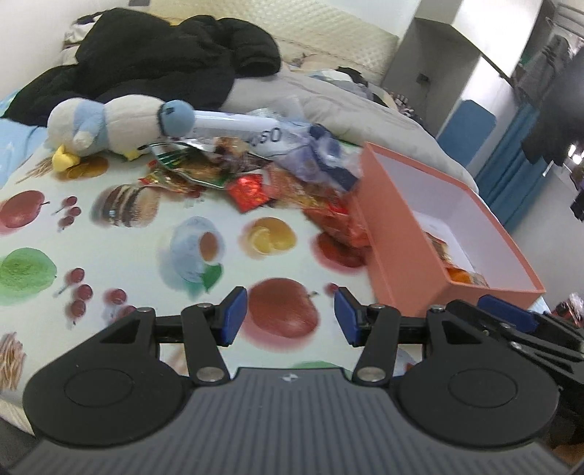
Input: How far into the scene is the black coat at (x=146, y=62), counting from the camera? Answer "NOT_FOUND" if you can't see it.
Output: Roughly 479 millimeters from the viewpoint.
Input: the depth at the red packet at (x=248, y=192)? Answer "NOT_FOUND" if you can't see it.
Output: Approximately 426 millimeters.
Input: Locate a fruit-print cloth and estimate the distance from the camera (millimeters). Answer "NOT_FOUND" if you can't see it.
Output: (x=146, y=238), 309 millimeters
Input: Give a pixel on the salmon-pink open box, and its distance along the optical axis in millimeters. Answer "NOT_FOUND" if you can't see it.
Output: (x=398, y=234), 344 millimeters
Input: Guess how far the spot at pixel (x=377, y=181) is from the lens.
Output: It's 420 millimeters away.
